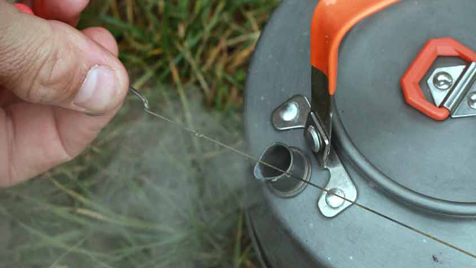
Input: How far back from the lens is the spout opening? Roughly is fine.
Output: 0.32 m
Input: Measure how far the orange plastic part @ (424, 66) and the stainless steel bracket @ (320, 150) are from each other. Roughly is fine.
Output: 0.05 m
Input: What distance separates the orange plastic part @ (424, 66) from the camera? Roughly is fine.
Output: 0.33 m
Input: When you look at this picture and think about how far things are from the camera, which would you say is nearer, point (52, 137) or the stainless steel bracket @ (320, 150)?
Output: the stainless steel bracket @ (320, 150)
